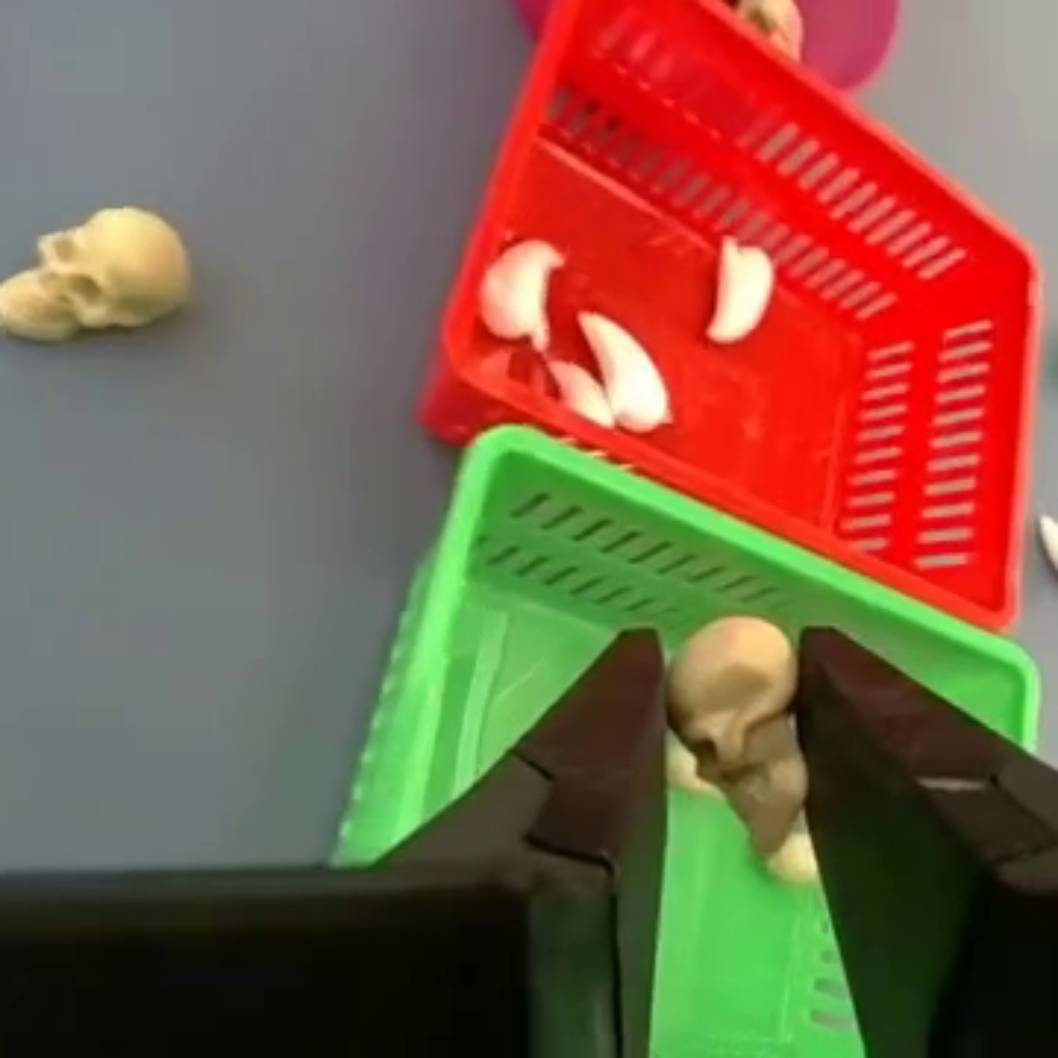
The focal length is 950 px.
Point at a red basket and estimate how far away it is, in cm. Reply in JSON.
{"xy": [847, 436], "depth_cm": 28.3}
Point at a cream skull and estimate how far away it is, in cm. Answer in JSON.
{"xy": [107, 280], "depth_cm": 16.9}
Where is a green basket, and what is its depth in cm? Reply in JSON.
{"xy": [577, 553], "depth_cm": 19.6}
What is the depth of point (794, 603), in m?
0.21
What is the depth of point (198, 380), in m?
0.19
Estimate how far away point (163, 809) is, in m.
0.17
